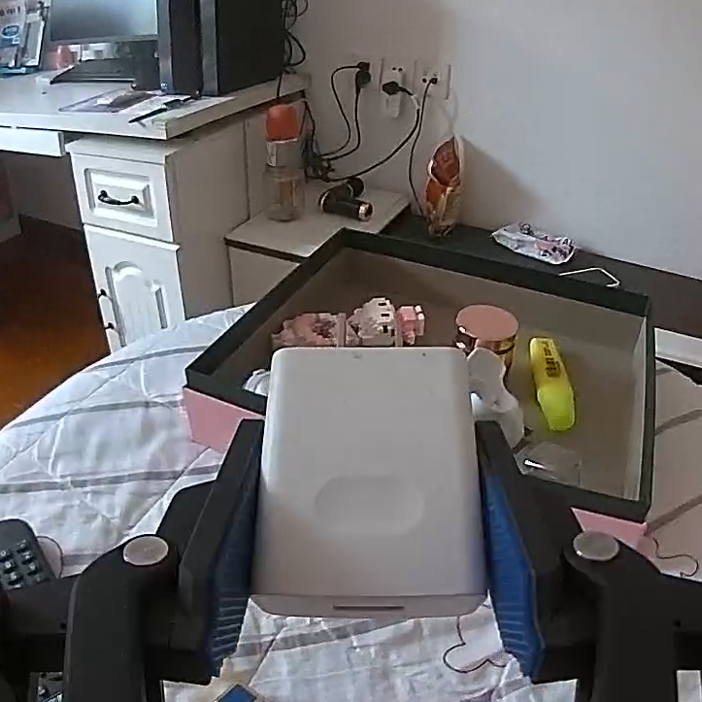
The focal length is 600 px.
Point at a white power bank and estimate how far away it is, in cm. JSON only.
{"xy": [368, 478], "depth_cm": 9.8}
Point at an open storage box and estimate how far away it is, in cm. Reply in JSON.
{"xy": [645, 390], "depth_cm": 36.3}
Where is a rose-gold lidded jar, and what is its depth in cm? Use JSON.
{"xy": [486, 327], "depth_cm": 40.3}
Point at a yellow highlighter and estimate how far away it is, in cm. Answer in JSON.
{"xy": [550, 385], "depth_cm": 40.4}
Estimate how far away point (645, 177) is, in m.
1.230
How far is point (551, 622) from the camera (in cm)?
6.5
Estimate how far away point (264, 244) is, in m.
1.266
